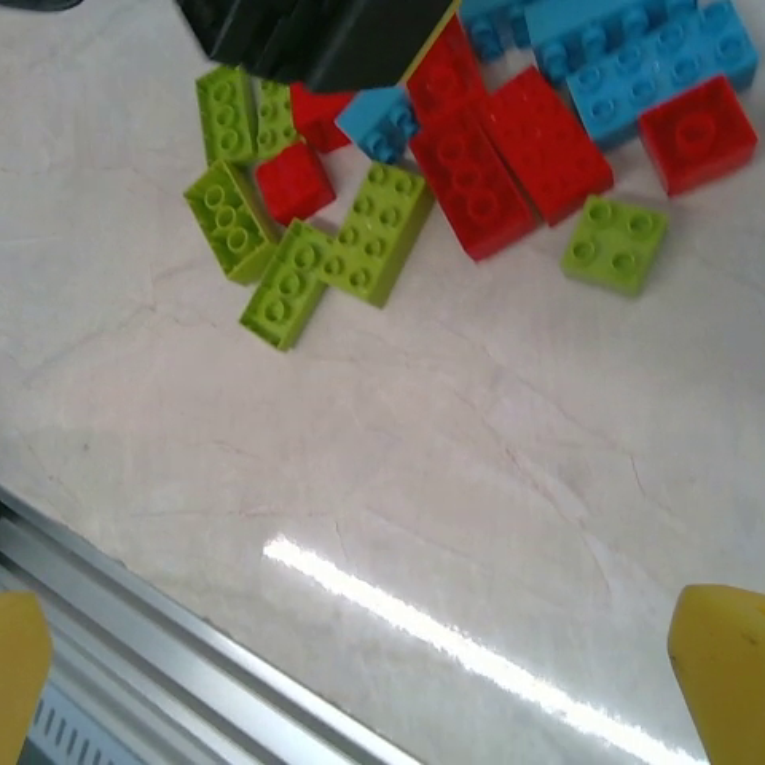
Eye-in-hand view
Q: If you push the blue lego at (698, 47) toward the centre of the photo, on which side of it are you, right or left?
A: right
Q: If the robot must leave behind whichever item appears nearer the bottom of the photo, which of the small lime brick at (617, 238) or the blue lego at (698, 47) does it take?
A: the blue lego
